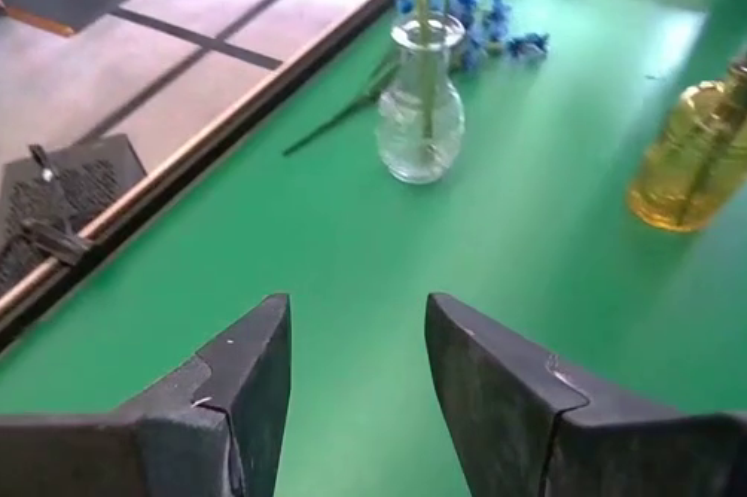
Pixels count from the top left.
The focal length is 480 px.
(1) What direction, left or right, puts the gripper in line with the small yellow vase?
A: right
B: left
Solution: A
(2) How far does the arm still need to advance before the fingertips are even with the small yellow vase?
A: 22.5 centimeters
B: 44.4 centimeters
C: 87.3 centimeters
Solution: A
